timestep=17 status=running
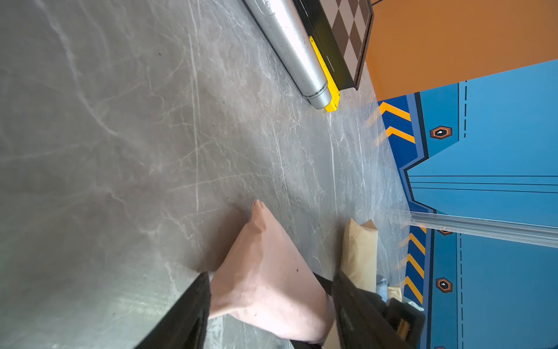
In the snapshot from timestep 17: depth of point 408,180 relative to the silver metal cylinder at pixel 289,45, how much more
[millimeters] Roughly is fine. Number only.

510

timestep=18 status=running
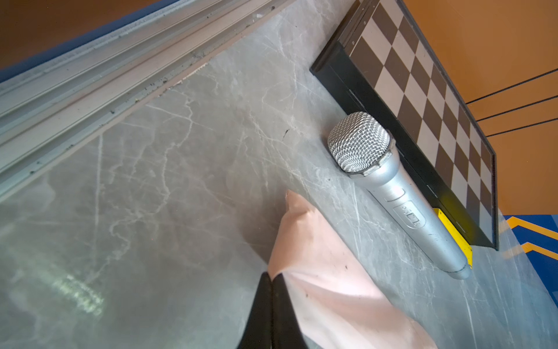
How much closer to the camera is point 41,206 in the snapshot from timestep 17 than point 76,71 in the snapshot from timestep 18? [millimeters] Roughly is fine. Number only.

49

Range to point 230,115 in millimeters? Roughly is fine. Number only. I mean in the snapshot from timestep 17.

164

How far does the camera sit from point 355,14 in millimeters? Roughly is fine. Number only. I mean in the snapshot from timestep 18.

183

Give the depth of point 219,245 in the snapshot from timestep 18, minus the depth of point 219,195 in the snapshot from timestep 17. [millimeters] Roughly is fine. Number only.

-31

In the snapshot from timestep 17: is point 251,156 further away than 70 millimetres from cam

Yes.

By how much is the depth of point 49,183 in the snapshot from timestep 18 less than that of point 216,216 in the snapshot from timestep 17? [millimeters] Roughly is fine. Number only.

61

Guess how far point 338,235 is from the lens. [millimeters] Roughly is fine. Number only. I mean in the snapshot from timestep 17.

313

